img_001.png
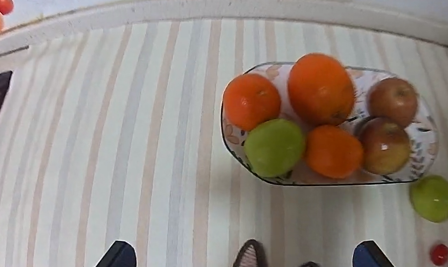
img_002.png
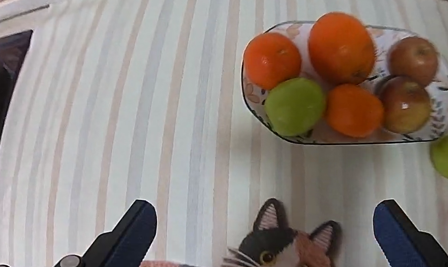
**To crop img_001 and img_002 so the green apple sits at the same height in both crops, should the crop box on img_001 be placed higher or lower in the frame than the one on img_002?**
Lower.

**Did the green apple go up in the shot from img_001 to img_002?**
Yes.

